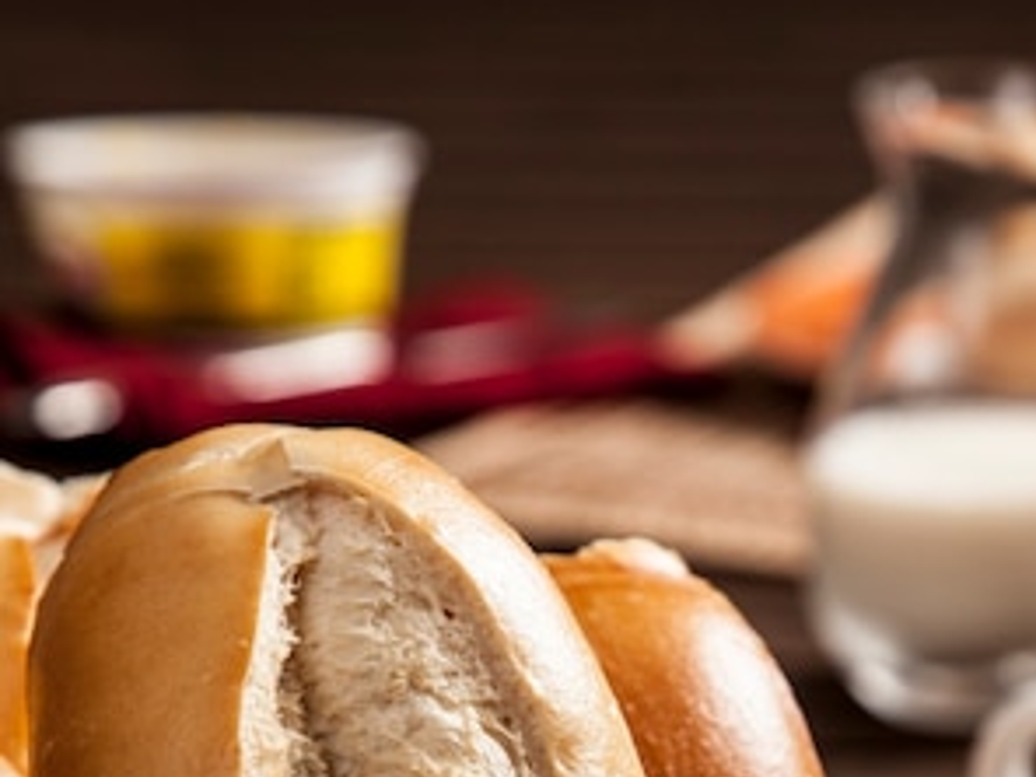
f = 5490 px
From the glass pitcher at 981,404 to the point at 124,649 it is 19 in.
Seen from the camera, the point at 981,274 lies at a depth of 44 in.
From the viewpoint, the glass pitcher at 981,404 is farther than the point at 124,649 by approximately 18 in.
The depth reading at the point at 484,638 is 27 in.
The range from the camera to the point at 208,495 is 27 in.
